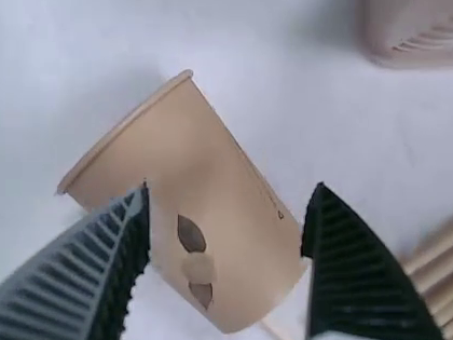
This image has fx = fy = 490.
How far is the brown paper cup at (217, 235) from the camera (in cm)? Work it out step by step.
Actual size ≈ 8.6 cm
Endpoints: (119, 125), (277, 303)
Apparent size = sqrt((277 - 119)^2 + (303 - 125)^2) = 238 px
Depth = focal length * actual size / apparent size = 490 * 8.6 / 238 = 17.7 cm
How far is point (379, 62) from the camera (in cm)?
21.4
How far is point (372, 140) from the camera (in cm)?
21.8
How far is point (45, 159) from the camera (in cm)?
26.1
